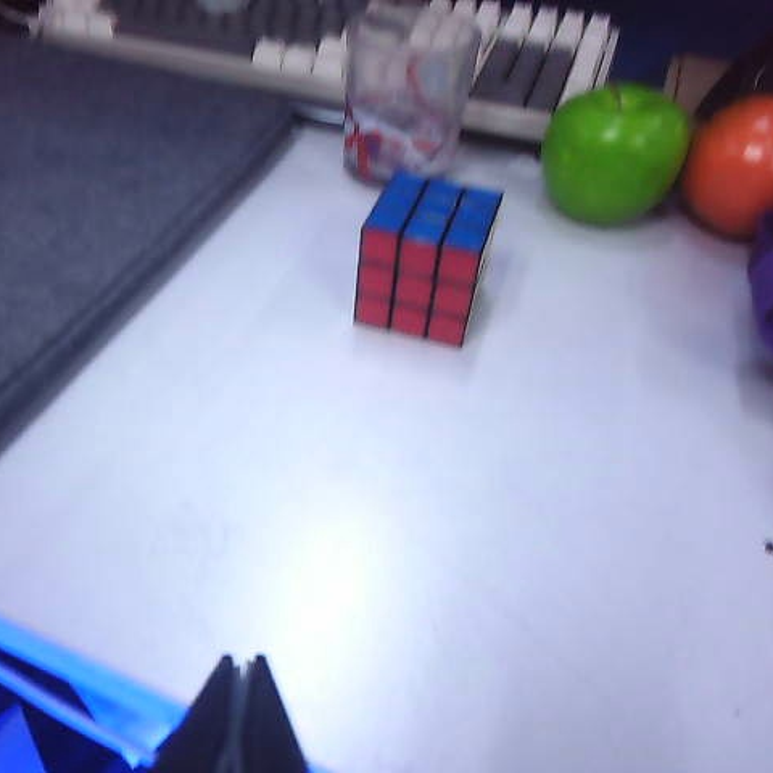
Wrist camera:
Input: What width must the gripper clear to close on the apple at (614, 148)?
(A) 7.6 cm
(B) 3.4 cm
(C) 5.1 cm
Output: (A)
Input: Looking at the cube at (427, 229), how wide is it?
(A) 5.8 cm
(B) 2.9 cm
Output: (A)
Input: Which one's nearer, the apple at (614, 148) or the cube at (427, 229)?
(A) the cube
(B) the apple
Output: (A)
